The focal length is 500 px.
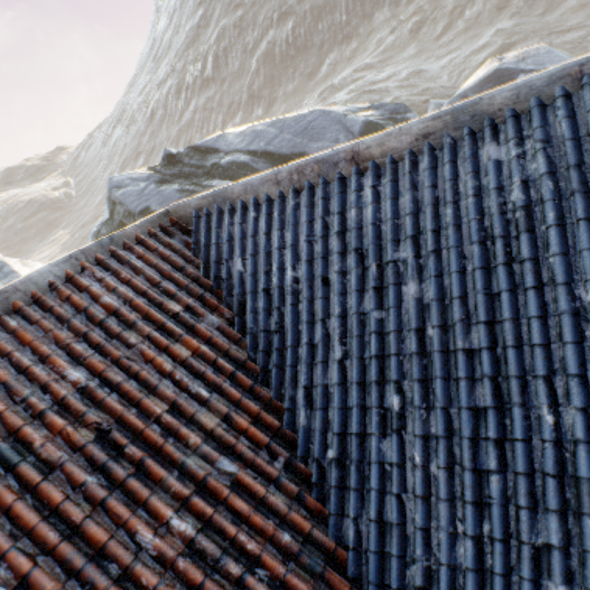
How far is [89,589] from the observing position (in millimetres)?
3423

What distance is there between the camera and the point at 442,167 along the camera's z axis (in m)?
4.02

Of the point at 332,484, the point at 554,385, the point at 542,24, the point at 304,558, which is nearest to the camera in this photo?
the point at 554,385

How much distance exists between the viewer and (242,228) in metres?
5.45

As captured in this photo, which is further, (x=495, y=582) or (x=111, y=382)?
(x=111, y=382)

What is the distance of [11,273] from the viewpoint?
1800 centimetres

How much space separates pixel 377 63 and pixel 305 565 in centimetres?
6586

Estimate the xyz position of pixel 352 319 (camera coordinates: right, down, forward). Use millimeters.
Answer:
(509, 200, 4328)

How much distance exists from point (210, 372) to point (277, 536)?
1.53m

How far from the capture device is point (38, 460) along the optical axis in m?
3.91

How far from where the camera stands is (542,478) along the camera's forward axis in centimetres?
319

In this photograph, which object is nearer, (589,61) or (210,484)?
(589,61)

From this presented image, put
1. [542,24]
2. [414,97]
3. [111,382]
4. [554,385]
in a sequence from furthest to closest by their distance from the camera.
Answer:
[542,24] > [414,97] > [111,382] > [554,385]

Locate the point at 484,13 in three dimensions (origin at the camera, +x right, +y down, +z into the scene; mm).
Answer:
(22075, -32772, 53608)

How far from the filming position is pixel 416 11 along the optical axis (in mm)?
65261

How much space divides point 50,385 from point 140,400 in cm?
71

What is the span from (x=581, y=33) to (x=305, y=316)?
48.0m

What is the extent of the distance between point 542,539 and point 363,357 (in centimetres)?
175

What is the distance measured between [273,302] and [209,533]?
6.78ft

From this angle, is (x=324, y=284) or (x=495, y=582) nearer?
(x=495, y=582)

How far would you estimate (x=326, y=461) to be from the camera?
4.27 meters

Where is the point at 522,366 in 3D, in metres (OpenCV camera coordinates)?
(1.56, 0.48, 3.36)

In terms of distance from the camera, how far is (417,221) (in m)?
4.08
